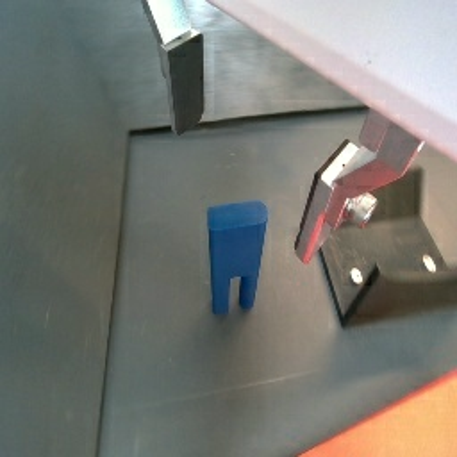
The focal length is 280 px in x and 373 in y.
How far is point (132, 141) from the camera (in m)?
0.36
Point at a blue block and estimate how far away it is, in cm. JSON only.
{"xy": [236, 231], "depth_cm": 18.1}
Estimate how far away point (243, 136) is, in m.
0.37
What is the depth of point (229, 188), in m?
0.33
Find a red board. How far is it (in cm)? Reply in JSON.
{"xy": [423, 422], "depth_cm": 17.3}
